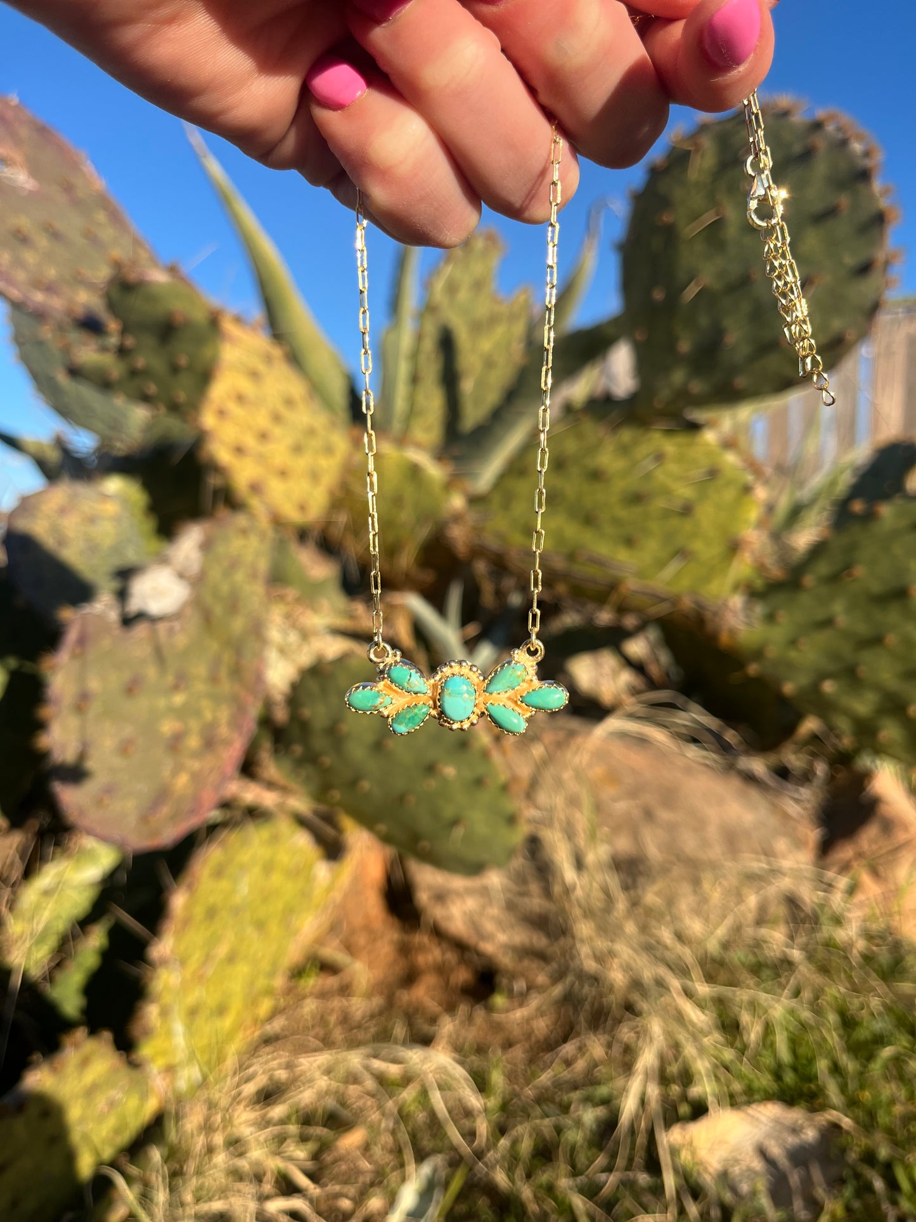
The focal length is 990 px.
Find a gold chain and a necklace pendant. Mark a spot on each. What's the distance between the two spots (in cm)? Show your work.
Gold chain: at (548, 387), depth ≈ 16.4 cm
Necklace pendant: at (458, 695), depth ≈ 16.3 cm
Gap in the image plane ≈ 5.3 cm
Depth gap = 16.4 - 16.3 = 0.1 cm
Distance = sqrt(gap in the image plane^2 + depth gap^2) = sqrt(5.3^2 + 0.1^2) = 5.3 cm
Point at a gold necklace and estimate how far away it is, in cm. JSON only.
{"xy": [516, 673], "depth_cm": 16.7}
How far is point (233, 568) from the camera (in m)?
0.246
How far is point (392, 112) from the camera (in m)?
0.144
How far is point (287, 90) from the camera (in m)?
0.151
